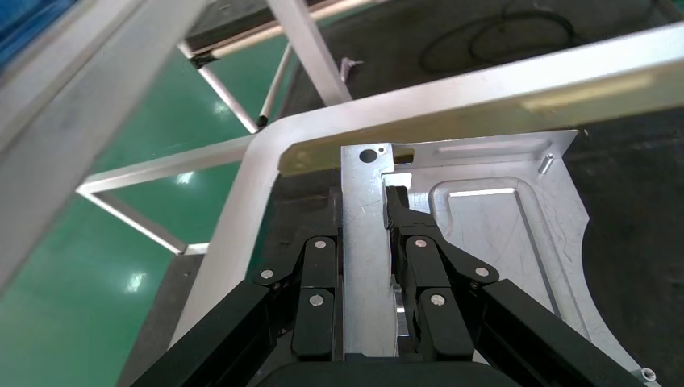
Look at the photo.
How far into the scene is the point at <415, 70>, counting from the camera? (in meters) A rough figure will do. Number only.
1.05
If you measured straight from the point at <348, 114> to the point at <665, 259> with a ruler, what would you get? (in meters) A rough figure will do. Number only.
0.33
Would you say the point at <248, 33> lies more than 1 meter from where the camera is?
no
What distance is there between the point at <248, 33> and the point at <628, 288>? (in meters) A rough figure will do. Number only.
0.79
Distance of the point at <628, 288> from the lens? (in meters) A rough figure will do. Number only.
0.18
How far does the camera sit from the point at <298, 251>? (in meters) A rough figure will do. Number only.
0.12
